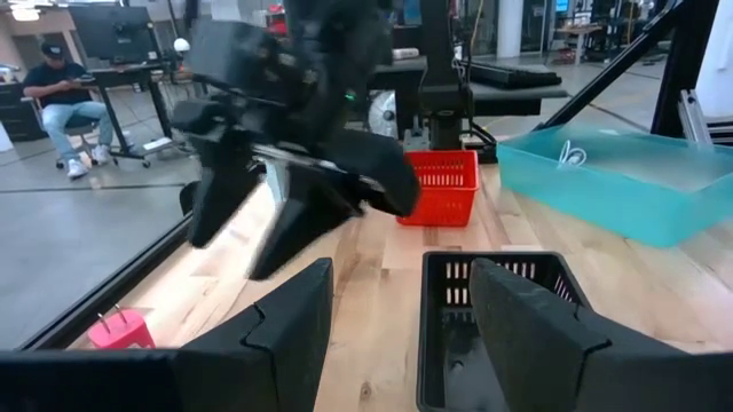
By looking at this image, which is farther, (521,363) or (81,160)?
(81,160)

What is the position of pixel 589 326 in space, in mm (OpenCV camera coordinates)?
(39, 21, 66)

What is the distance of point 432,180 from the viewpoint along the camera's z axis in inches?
22.81

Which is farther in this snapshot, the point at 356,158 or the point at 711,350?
the point at 711,350

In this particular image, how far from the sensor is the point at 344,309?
13.74 inches

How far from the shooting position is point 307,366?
7.7cm

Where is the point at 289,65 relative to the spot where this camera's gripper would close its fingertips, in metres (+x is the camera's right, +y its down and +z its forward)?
(-0.053, -0.095, 0.091)

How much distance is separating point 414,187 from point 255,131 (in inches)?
4.33

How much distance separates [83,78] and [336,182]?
399.3cm

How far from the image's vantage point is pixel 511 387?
0.082m

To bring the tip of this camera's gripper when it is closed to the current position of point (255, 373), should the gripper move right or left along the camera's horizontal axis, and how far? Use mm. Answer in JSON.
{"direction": "left", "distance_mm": 26}

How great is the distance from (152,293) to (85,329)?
64mm

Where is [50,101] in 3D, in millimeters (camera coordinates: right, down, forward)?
(-2759, -923, 3196)

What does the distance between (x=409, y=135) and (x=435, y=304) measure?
491mm

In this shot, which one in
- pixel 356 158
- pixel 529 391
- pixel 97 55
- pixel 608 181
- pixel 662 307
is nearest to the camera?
pixel 529 391

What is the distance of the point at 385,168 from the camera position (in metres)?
0.191

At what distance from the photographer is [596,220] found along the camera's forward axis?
447 mm

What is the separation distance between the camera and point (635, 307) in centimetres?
31.5

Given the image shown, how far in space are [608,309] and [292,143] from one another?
11.62 inches

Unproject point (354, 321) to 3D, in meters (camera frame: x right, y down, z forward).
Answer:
(-0.014, 0.101, 0.333)

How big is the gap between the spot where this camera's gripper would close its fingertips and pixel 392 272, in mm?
289

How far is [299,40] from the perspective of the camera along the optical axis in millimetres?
236

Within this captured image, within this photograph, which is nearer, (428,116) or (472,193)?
(472,193)

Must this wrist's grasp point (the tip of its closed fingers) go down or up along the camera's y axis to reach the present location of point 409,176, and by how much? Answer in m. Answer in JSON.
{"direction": "up", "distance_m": 0.037}

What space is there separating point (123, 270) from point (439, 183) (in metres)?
0.429

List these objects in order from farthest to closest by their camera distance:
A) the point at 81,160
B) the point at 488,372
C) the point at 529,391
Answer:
the point at 81,160
the point at 488,372
the point at 529,391

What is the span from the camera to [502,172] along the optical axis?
0.548m
